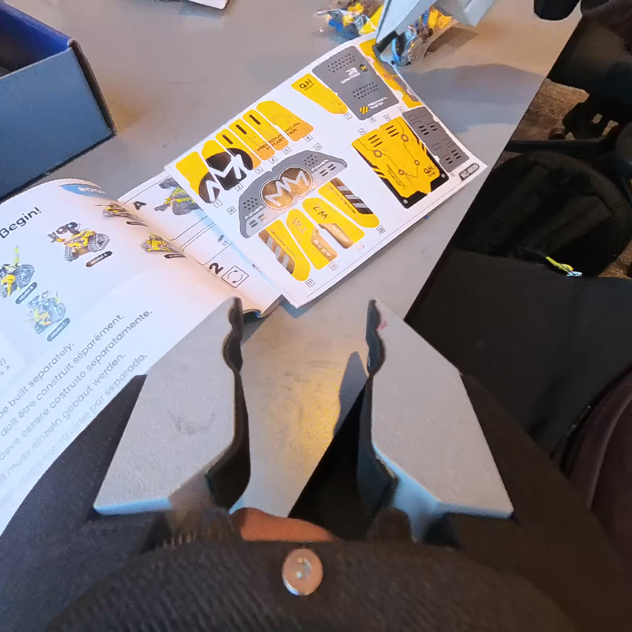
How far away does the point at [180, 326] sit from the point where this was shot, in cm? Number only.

14.3

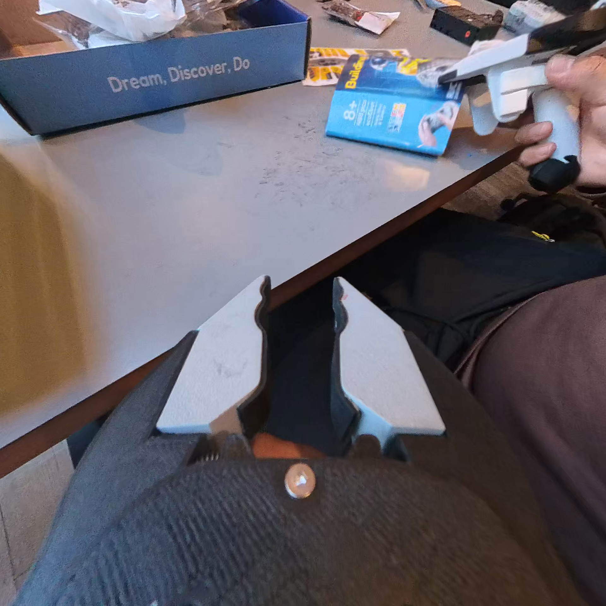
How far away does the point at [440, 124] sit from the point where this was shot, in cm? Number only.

25.5

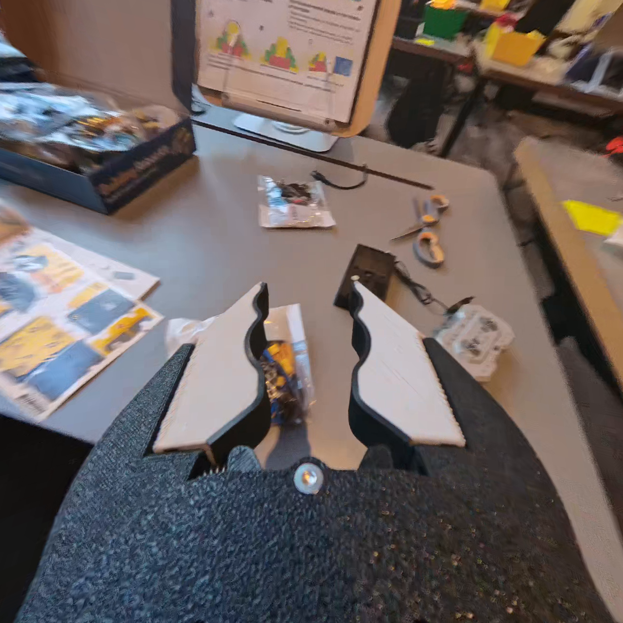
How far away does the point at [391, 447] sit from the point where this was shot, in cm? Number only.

6.6

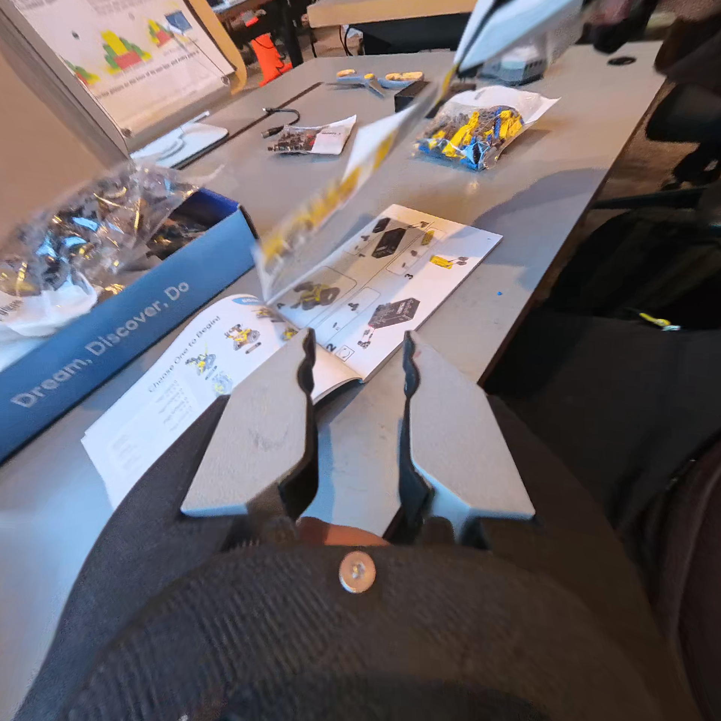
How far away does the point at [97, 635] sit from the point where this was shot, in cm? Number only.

4.6

